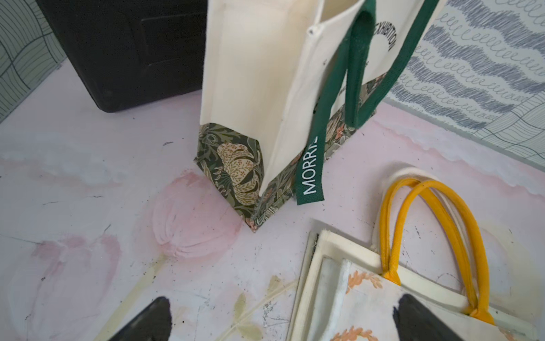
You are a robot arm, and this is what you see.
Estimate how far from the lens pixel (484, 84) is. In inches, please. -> It's 17.3 in away.
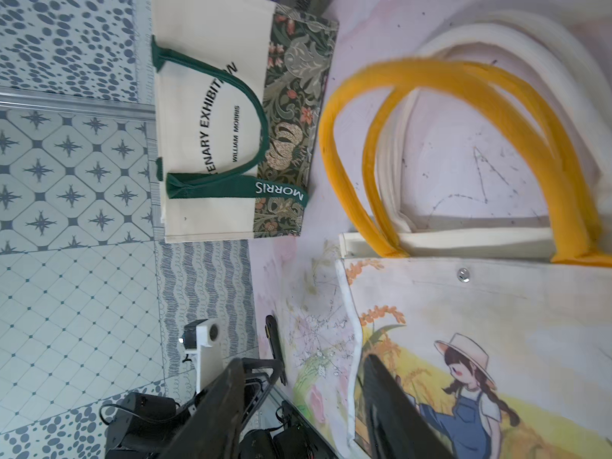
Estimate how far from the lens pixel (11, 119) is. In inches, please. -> It's 22.2 in away.
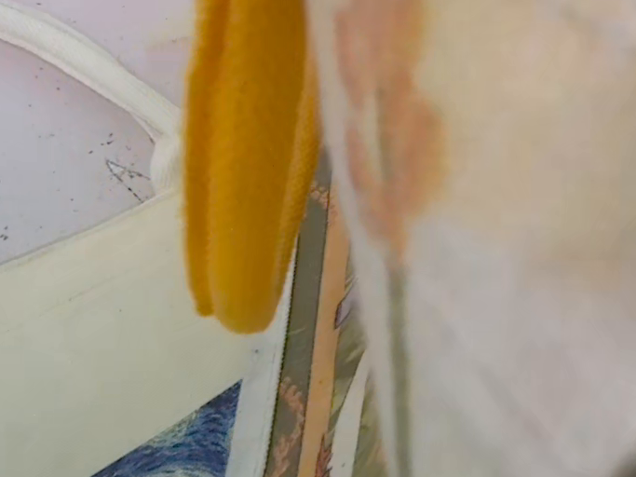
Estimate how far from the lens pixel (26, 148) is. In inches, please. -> It's 13.5 in away.
